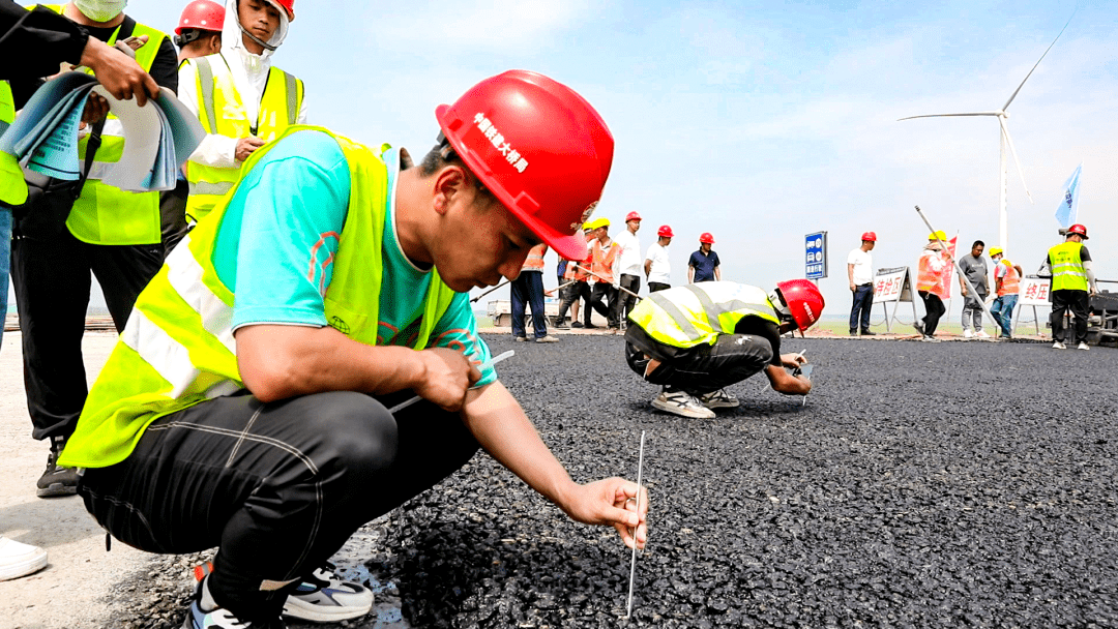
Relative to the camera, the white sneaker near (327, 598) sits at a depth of 151 centimeters.
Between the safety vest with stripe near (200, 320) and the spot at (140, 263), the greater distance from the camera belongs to the spot at (140, 263).
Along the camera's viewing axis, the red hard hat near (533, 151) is 130 centimeters out.
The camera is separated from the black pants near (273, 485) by 123 centimeters.
